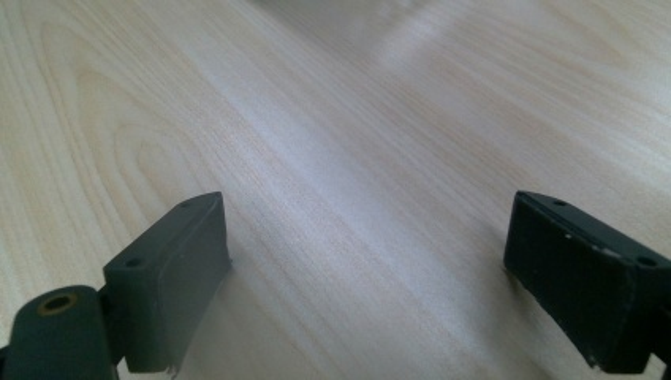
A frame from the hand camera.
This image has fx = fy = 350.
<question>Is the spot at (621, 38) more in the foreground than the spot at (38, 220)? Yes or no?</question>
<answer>no</answer>
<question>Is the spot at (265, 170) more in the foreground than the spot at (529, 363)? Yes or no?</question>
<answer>no</answer>
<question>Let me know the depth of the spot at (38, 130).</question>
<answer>0.127 metres</answer>
